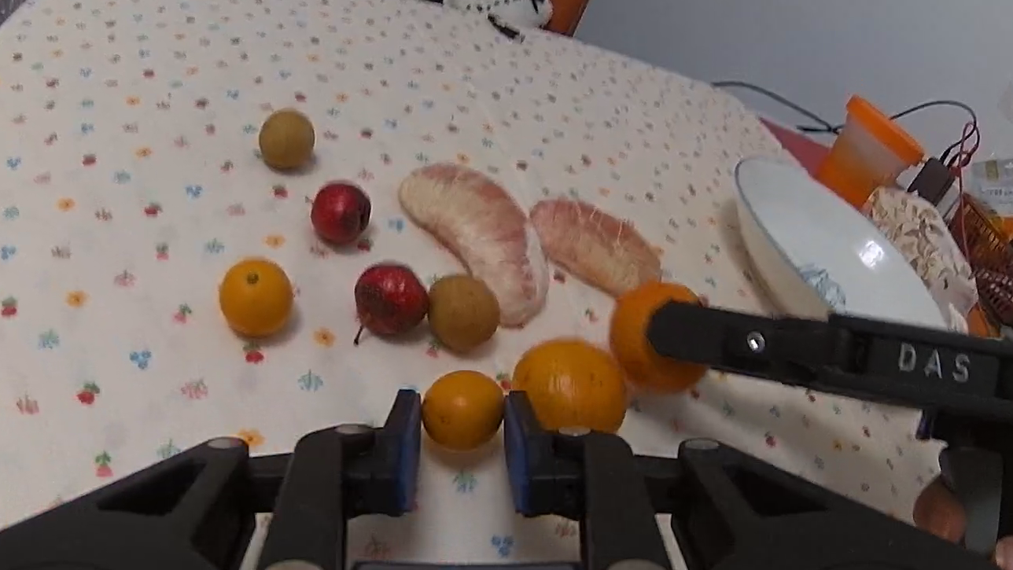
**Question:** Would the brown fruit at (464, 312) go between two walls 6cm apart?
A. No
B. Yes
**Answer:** B.

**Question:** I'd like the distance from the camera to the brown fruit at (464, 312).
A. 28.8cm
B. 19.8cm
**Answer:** B.

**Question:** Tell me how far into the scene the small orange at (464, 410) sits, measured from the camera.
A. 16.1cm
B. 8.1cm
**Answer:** A.

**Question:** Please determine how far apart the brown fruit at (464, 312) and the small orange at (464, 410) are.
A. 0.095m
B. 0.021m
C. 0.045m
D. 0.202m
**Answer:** C.

